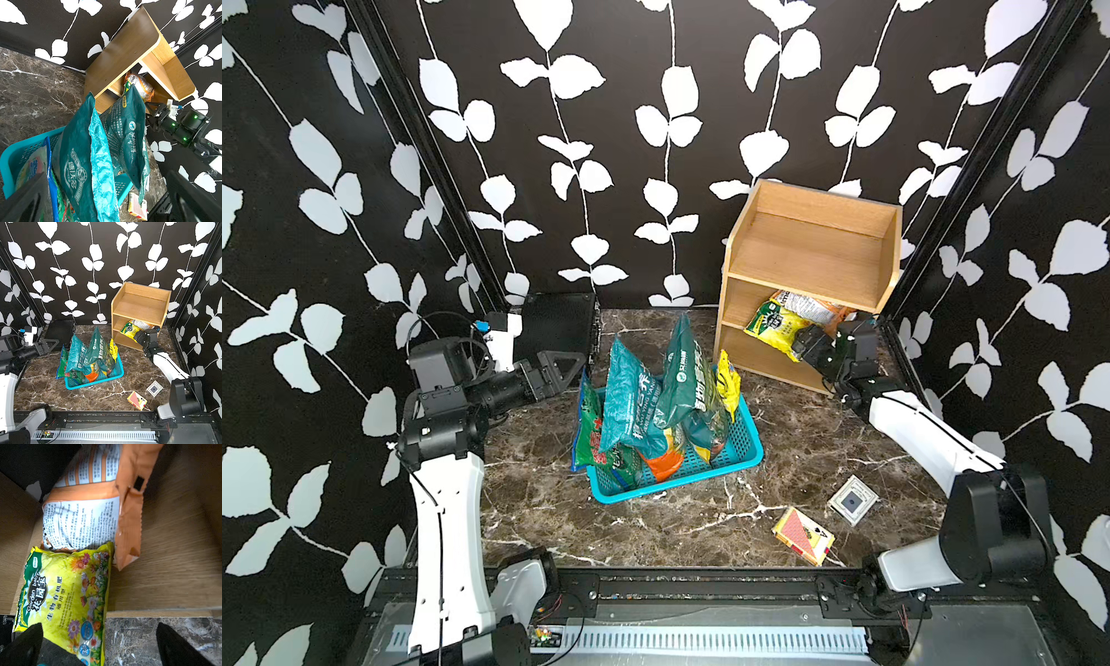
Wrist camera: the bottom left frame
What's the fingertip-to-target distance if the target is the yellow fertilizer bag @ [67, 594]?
Something like 4 centimetres.
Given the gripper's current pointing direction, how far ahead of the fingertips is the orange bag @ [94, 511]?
Something like 7 centimetres.
